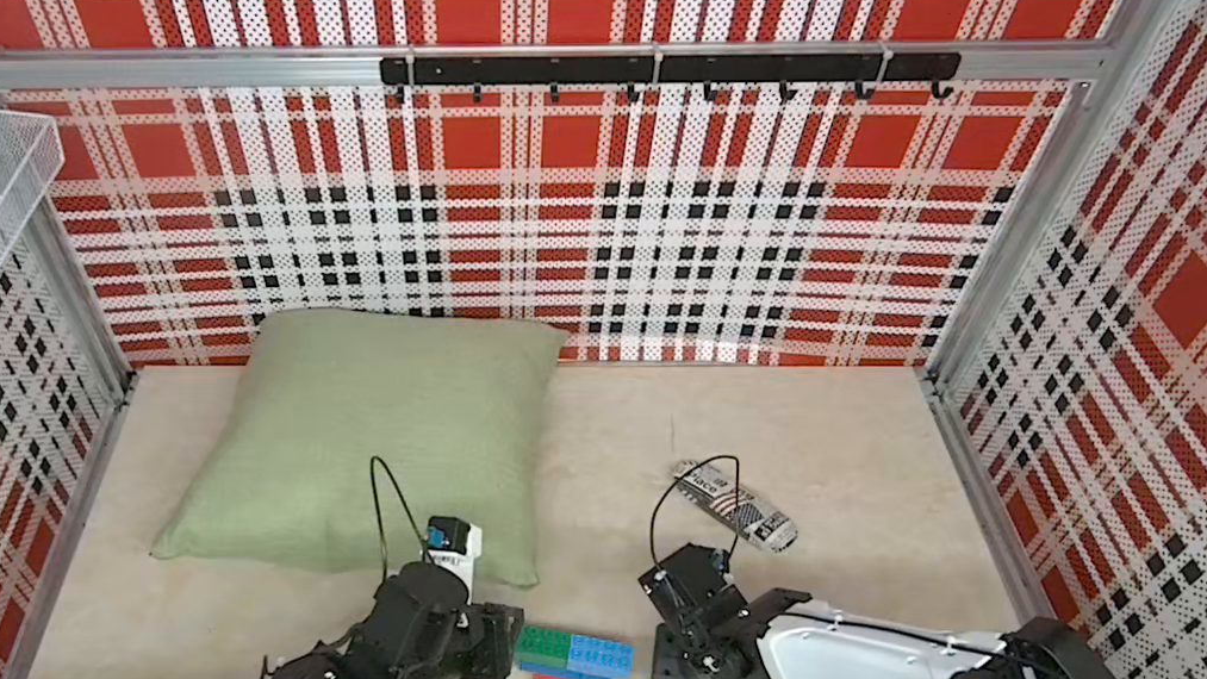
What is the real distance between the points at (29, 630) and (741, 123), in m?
1.022
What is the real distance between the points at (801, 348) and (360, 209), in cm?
65.6
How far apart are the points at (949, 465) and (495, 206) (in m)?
0.681
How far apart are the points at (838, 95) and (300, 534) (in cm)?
76.8
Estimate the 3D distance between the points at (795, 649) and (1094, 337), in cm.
63.2
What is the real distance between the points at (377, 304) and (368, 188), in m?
0.192
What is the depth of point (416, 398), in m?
1.009
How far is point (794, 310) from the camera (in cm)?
122.8
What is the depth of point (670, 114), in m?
0.993
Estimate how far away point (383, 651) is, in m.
0.642
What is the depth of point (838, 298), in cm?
120.4
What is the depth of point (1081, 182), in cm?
99.8
